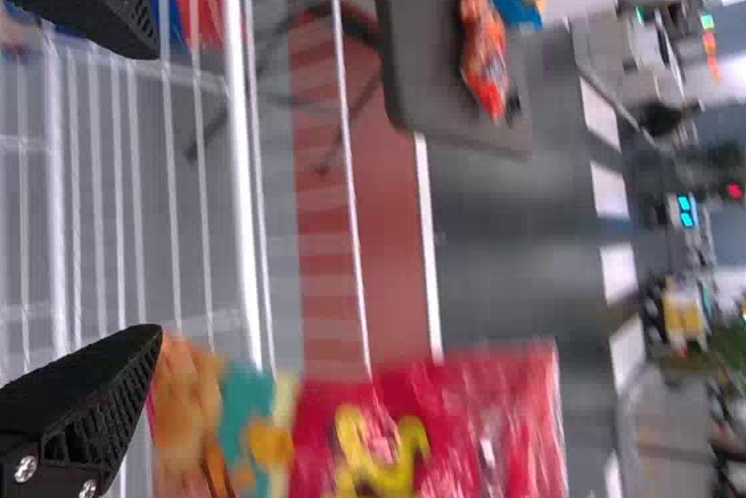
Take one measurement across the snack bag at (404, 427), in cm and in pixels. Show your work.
Real span ~ 16.3 cm
Edge pixels: (217, 427), (560, 427)
Span in the image = 560 - 217 = 343 px
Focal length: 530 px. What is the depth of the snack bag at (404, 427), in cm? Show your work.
Depth = focal length * real span / span in the image = 530 * 16.3 / 343 = 25.2 cm
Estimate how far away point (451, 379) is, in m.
0.243
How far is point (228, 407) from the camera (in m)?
0.258
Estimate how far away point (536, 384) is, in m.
0.237
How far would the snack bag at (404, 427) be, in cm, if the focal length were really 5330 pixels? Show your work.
Depth = focal length * real span / span in the image = 5330 * 16.3 / 343 = 253.3 cm
